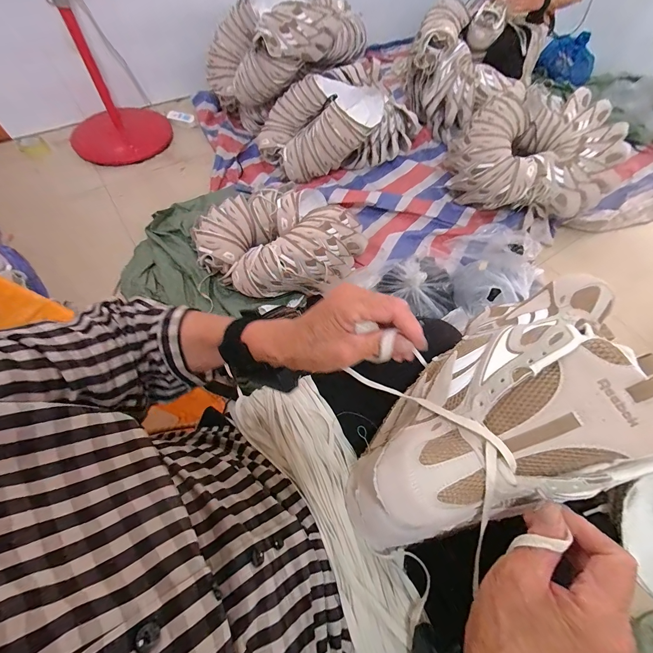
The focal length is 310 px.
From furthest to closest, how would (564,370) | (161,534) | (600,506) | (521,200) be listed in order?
(521,200) → (600,506) → (564,370) → (161,534)

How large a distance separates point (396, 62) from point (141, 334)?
95.51 inches

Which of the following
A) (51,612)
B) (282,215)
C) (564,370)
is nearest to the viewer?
(51,612)

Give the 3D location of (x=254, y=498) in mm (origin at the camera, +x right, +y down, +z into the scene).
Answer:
(-68, 161, 290)

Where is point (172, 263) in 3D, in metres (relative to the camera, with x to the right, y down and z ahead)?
(-0.534, -0.218, 1.073)

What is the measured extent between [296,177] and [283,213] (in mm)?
356

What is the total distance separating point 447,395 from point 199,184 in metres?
1.713

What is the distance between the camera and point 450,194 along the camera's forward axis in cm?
131.4

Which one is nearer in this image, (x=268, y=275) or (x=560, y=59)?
(x=268, y=275)

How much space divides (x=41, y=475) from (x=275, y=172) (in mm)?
1411

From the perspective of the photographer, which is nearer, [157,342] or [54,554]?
[54,554]

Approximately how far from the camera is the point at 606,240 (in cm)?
125.9

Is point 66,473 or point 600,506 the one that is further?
point 600,506

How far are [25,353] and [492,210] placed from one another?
139.8 cm

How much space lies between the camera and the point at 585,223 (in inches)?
47.52

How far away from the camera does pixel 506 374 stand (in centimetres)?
25.1

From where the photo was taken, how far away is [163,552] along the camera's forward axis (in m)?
0.191

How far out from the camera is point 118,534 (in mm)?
191

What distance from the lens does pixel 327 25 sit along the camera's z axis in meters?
1.218

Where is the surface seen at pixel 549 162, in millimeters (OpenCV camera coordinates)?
(774, -568, 1076)

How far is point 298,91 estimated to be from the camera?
4.248ft

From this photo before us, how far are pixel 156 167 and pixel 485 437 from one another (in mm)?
1875

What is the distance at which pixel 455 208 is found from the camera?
1262mm
